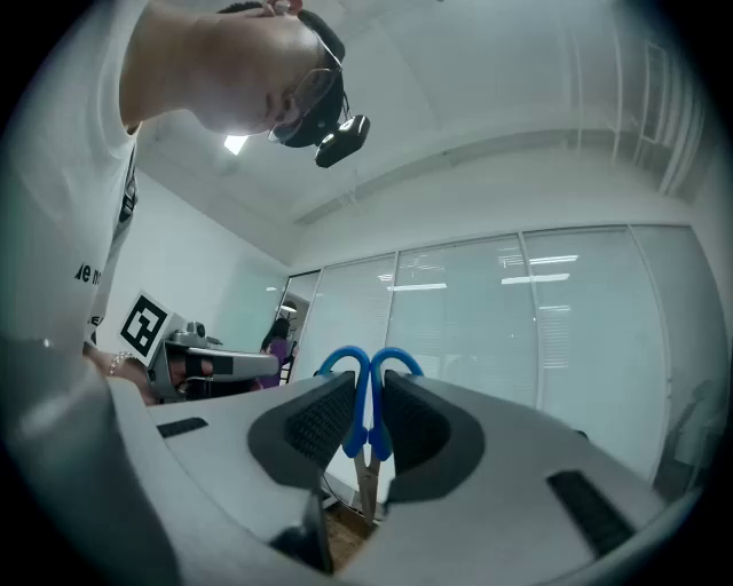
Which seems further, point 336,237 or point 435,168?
point 336,237

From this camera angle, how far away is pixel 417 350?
115.2 cm

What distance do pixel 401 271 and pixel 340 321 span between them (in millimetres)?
733

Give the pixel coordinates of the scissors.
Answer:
[364,404]

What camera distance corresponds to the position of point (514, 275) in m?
0.954

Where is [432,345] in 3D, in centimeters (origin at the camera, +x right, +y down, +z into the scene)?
(44.5, 36.9, 111.1)

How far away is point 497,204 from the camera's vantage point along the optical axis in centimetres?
117.7

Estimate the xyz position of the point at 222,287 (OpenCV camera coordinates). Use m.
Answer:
(-1.872, -0.040, 1.876)

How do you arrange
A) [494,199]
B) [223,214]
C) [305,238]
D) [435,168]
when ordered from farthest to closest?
[305,238]
[223,214]
[435,168]
[494,199]

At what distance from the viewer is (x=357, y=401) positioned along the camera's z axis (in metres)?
0.099

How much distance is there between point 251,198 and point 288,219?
679 millimetres

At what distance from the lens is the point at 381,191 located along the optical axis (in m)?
2.134

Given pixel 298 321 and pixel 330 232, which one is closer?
pixel 298 321

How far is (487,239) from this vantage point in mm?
1150

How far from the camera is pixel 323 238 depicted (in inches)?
96.49

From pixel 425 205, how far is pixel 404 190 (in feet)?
1.490

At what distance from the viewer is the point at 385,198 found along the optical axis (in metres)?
2.035

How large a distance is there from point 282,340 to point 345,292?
33.70 inches
